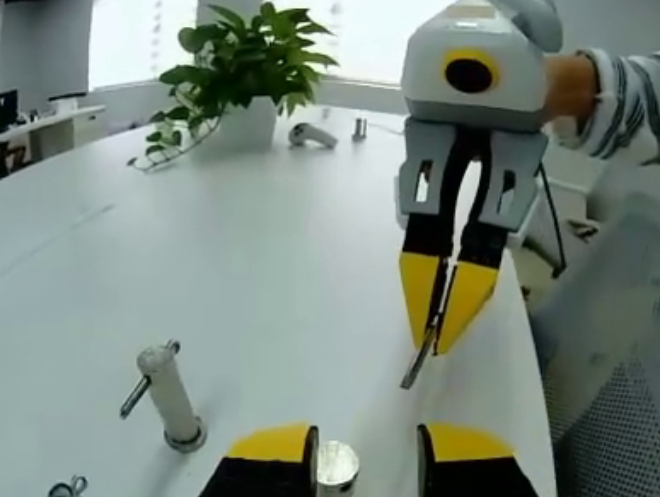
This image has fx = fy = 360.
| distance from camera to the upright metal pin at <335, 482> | 10.5 centimetres |
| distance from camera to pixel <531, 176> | 16.5 centimetres |
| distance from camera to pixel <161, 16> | 255.5 centimetres |
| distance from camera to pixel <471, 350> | 26.3 centimetres |
